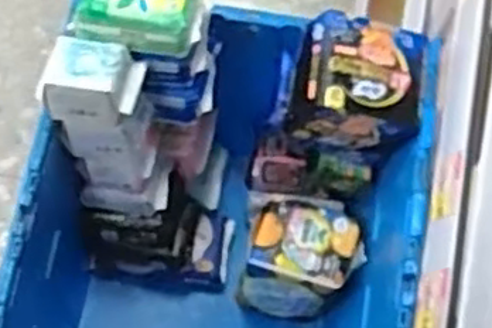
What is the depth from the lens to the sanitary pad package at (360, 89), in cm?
94.1
